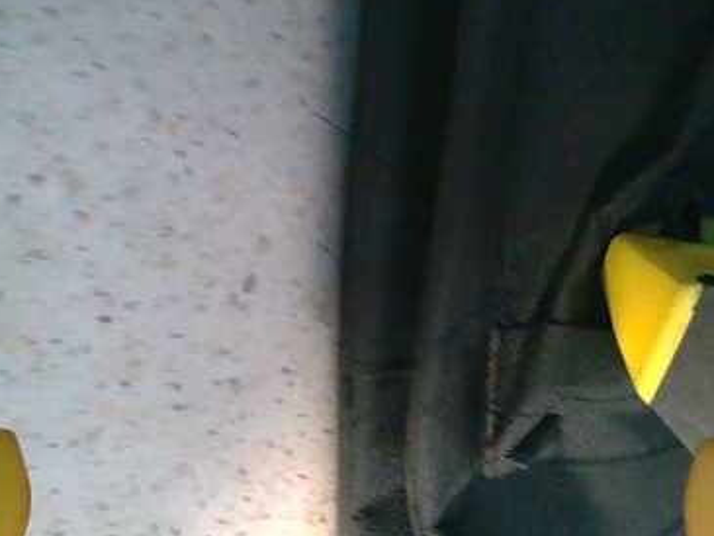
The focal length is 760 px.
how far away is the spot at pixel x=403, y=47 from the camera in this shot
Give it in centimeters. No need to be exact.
20 centimeters.

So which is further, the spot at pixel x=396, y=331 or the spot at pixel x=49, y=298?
The spot at pixel x=396, y=331.

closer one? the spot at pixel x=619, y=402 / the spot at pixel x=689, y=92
The spot at pixel x=689, y=92.

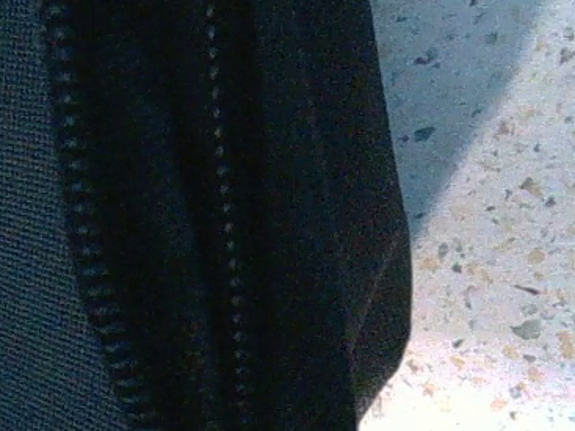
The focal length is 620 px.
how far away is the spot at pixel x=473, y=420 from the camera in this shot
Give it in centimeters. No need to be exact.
12 centimeters.

